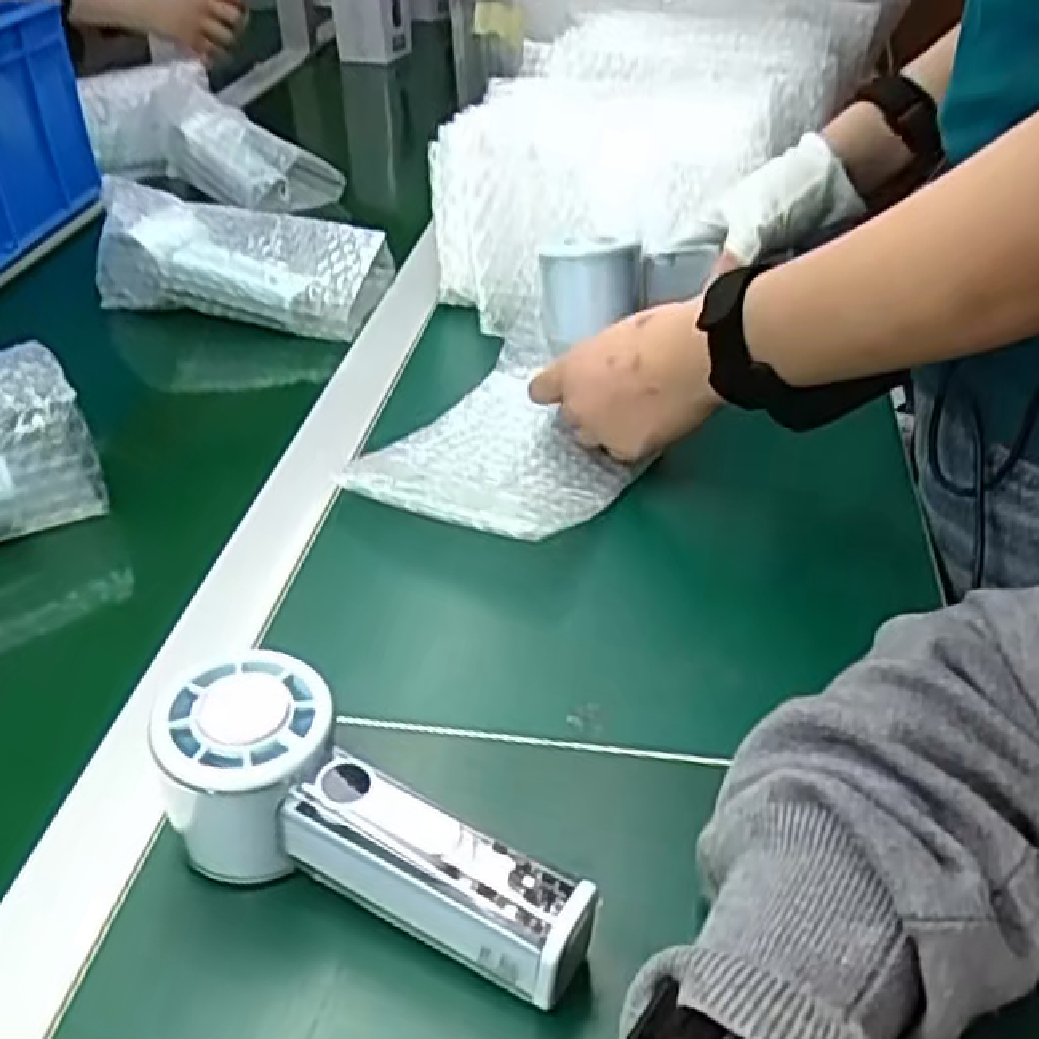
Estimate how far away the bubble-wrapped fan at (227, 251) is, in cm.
77.5
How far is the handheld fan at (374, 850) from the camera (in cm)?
34.6
